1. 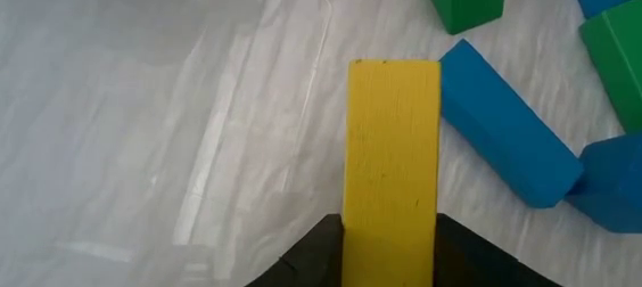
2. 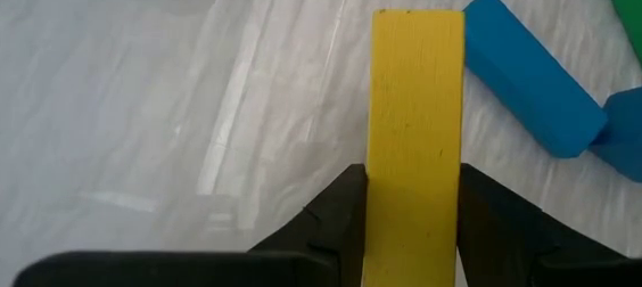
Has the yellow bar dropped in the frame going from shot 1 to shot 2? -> No.
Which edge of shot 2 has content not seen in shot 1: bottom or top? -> Bottom.
